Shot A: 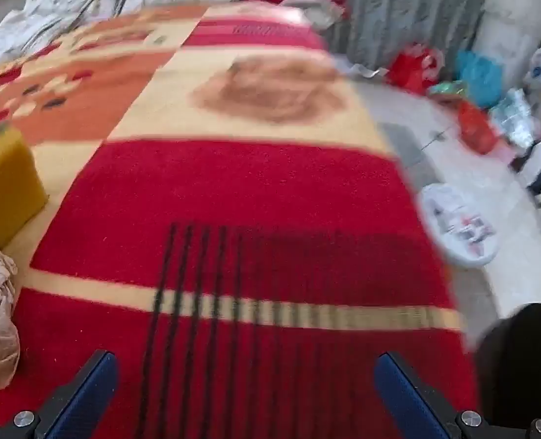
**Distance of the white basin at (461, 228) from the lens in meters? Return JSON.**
{"estimate_m": 0.662}

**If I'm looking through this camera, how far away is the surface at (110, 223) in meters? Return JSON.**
{"estimate_m": 0.153}

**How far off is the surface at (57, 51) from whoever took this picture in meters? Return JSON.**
{"estimate_m": 0.460}

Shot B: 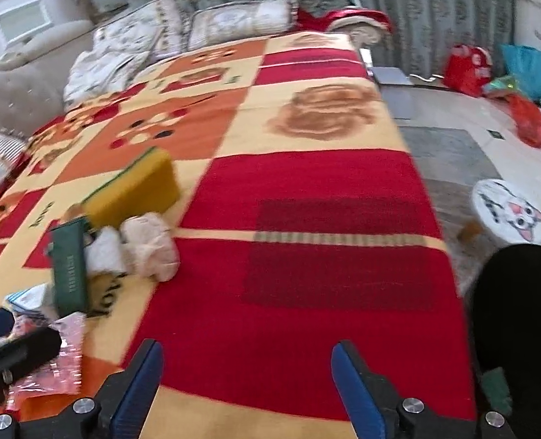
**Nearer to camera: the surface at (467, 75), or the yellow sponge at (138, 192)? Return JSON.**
{"estimate": "yellow sponge at (138, 192)"}

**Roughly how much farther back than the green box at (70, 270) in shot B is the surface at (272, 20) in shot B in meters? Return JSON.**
{"estimate_m": 1.121}

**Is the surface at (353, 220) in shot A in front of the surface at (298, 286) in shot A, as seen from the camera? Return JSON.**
{"estimate": false}

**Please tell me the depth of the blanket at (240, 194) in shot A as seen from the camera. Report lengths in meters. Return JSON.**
{"estimate_m": 0.175}

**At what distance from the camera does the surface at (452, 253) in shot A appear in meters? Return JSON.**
{"estimate_m": 0.616}

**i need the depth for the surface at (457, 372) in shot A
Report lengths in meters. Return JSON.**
{"estimate_m": 0.115}

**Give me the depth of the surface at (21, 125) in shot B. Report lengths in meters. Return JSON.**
{"estimate_m": 1.060}

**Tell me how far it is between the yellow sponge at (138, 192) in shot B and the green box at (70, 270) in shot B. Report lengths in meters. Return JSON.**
{"estimate_m": 0.095}

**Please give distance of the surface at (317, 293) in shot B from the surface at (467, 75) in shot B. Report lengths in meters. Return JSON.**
{"estimate_m": 2.092}

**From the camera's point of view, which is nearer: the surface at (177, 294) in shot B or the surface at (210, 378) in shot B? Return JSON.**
{"estimate": "surface at (210, 378) in shot B"}

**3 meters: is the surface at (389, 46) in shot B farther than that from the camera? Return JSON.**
{"estimate": false}

